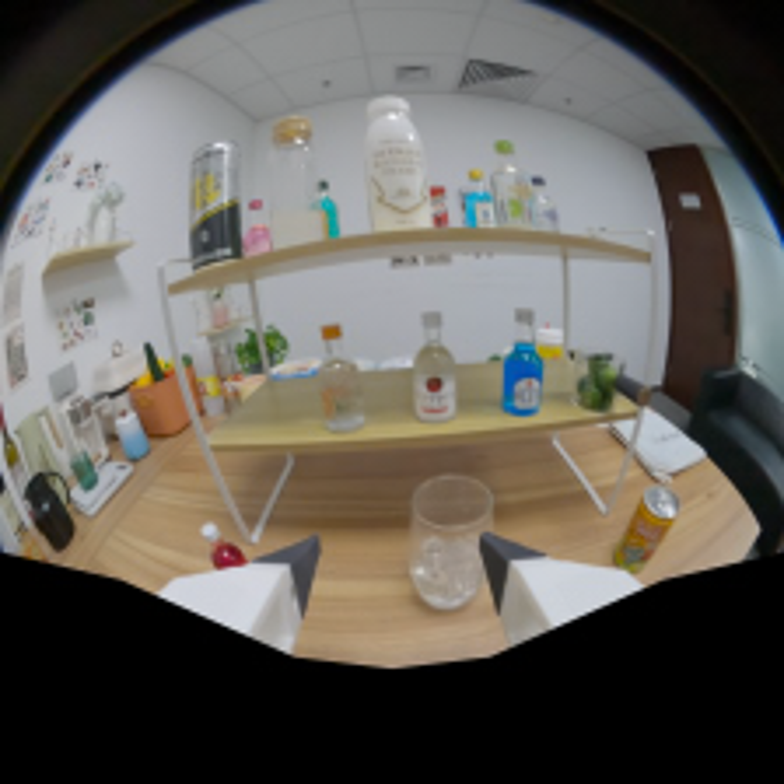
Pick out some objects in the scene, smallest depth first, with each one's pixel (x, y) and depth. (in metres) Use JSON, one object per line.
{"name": "white bottle", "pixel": [393, 152], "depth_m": 0.187}
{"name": "clear liquor bottle", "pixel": [512, 194], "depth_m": 0.200}
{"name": "black tall can", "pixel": [215, 232], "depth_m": 0.211}
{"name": "small red bottle", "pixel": [225, 554], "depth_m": 0.244}
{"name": "clear drinking glass", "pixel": [449, 512], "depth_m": 0.256}
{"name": "blue glass bottle", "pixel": [523, 369], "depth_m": 0.257}
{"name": "clear liquor bottle", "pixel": [341, 383], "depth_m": 0.263}
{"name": "clear liquor bottle", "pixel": [435, 393], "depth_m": 0.267}
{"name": "white bottle", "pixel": [544, 211], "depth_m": 0.286}
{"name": "blue glass bottle", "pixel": [481, 211], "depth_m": 0.292}
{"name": "blue glass bottle", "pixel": [327, 204], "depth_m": 0.305}
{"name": "two-tier wooden shelf", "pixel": [281, 414], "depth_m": 0.333}
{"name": "orange container", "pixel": [162, 407], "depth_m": 0.604}

